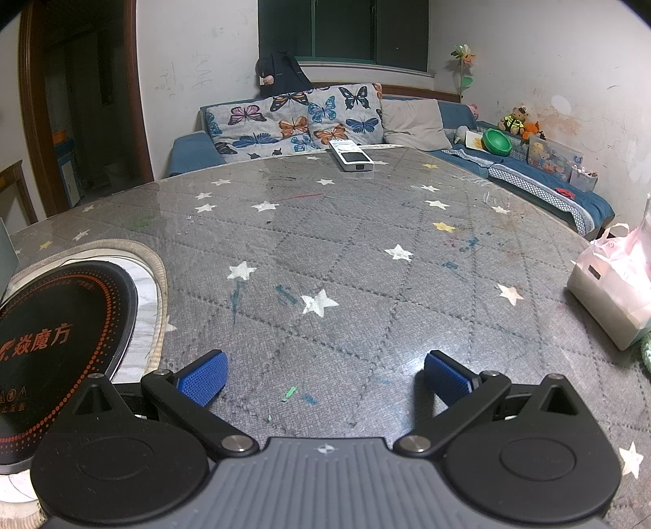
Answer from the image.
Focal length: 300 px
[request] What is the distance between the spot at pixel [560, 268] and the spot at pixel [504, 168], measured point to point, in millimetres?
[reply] 1764
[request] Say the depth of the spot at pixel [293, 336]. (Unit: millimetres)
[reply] 171
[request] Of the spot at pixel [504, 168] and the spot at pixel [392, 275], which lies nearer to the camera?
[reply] spot at pixel [392, 275]
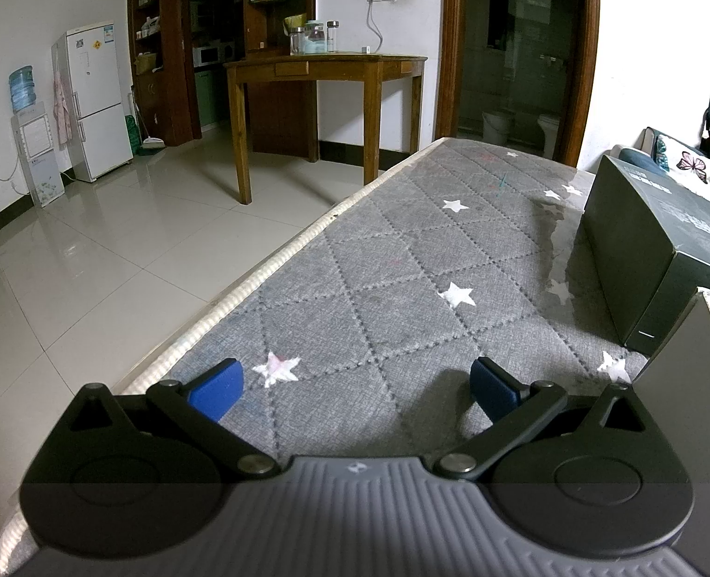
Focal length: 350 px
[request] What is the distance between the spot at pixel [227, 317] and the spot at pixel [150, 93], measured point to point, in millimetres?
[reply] 3724
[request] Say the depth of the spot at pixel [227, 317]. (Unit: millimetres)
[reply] 190
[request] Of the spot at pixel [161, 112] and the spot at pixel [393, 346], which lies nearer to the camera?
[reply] spot at pixel [393, 346]
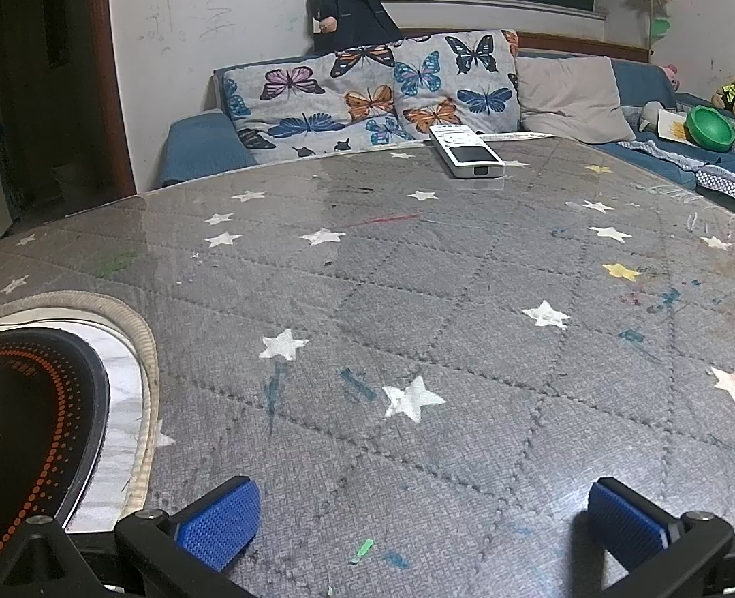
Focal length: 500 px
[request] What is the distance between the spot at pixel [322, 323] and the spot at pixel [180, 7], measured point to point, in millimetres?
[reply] 1903
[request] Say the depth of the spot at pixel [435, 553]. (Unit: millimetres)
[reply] 132
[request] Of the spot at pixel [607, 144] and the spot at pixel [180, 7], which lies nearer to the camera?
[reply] spot at pixel [180, 7]
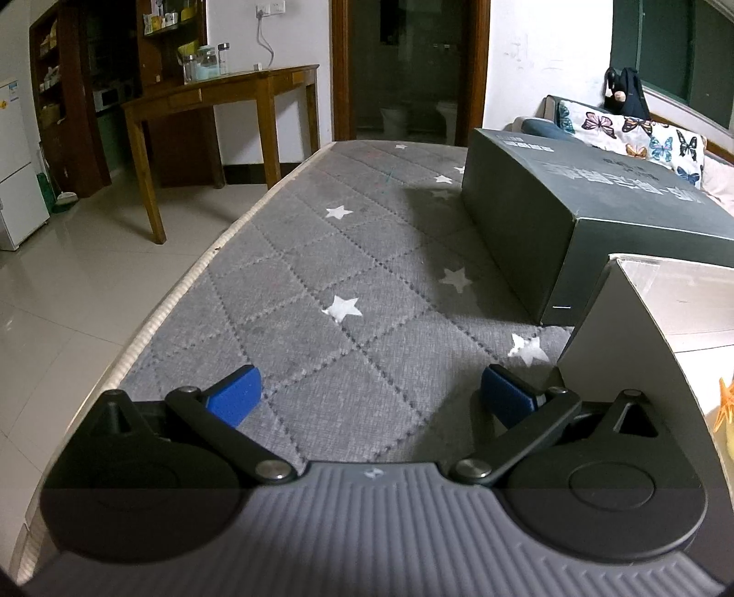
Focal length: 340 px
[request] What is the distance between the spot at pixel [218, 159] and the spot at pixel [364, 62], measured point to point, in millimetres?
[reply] 1736
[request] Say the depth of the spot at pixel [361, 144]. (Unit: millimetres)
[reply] 481
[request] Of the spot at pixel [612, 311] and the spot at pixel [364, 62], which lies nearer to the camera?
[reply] spot at pixel [612, 311]
